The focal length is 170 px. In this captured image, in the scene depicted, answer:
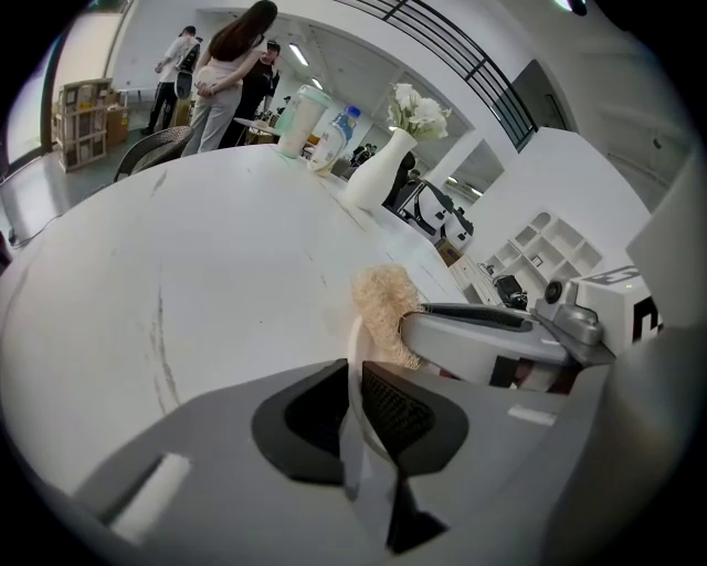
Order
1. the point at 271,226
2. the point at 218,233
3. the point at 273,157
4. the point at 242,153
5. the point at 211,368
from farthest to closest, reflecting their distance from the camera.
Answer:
1. the point at 273,157
2. the point at 242,153
3. the point at 271,226
4. the point at 218,233
5. the point at 211,368

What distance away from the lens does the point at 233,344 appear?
0.272 ft

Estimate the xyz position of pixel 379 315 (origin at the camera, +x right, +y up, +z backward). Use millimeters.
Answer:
(20, -26, -121)

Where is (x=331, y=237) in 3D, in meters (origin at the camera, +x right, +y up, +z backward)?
(-0.028, 0.060, -0.225)

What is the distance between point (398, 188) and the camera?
162.2 centimetres

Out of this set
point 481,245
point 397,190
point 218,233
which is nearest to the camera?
point 218,233

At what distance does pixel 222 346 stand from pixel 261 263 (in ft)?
0.246

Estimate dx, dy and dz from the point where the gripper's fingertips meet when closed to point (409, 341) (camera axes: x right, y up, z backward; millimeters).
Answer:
(33, 10, -3)

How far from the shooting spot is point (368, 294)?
120mm

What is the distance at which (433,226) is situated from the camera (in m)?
2.054

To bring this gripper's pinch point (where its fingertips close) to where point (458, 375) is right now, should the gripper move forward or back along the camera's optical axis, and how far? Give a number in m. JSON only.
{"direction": "back", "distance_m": 0.031}

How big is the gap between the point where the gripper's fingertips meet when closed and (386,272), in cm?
6.5

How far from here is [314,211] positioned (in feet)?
0.809

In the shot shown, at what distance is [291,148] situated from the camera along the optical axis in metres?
0.364

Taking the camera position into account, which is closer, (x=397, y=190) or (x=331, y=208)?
(x=331, y=208)

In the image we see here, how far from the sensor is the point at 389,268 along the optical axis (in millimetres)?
130

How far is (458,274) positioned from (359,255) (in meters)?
2.023

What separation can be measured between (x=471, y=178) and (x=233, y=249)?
5471 mm

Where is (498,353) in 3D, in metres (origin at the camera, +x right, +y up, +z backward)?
(0.073, -0.036, -0.063)

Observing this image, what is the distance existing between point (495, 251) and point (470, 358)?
2580mm

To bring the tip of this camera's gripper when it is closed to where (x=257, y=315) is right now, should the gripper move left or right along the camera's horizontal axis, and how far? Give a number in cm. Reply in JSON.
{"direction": "left", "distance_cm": 7.2}

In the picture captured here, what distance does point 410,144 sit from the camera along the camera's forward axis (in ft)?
0.980

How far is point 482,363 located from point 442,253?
7.885 feet

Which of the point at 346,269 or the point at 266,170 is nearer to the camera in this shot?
the point at 346,269

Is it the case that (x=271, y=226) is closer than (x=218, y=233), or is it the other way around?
(x=218, y=233)

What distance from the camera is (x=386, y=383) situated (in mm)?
76

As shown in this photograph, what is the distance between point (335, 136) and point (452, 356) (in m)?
0.474
